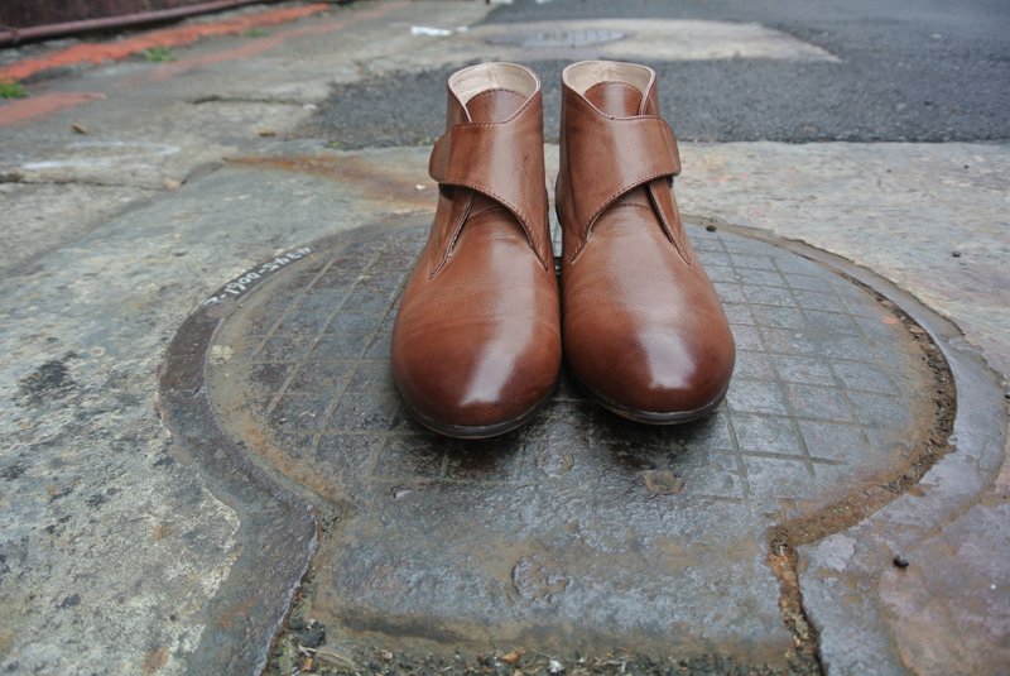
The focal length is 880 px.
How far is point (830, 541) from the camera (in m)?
0.489
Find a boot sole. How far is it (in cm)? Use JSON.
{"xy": [653, 413], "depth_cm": 53.6}
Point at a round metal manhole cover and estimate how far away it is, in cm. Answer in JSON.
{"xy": [570, 469], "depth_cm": 53.3}
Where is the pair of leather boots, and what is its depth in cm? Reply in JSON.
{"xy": [604, 265], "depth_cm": 59.6}
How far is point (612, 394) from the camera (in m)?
0.545
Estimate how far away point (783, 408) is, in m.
0.575
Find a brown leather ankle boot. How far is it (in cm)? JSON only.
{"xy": [484, 265], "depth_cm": 58.9}
